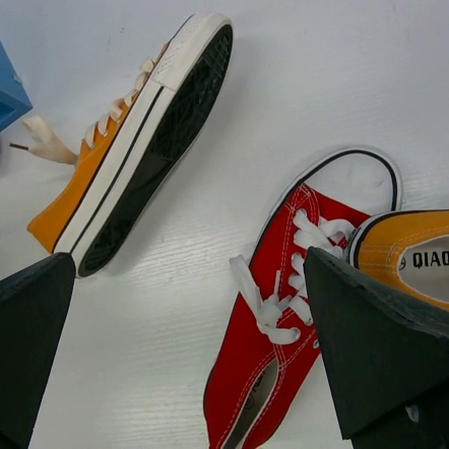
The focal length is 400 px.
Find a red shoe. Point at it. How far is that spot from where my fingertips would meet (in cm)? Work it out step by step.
Where the fingertips would meet: pixel (188, 260), depth ~ 14.9 cm
Red shoe: pixel (268, 353), depth ~ 27.8 cm
Ahead = object depth - fingertip depth = 27.8 - 14.9 = 12.9 cm
Right of the fingertips ~ 5.1 cm
Down from the fingertips ~ 8.1 cm
Distance = sqrt(ahead**2 + right**2 + down**2) = sqrt(12.9**2 + 5.1**2 + 8.1**2) = 16.1 cm
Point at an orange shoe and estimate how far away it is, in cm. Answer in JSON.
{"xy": [135, 143], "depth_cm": 29.3}
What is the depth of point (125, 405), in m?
0.354
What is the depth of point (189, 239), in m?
0.358
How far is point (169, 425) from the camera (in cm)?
34.2
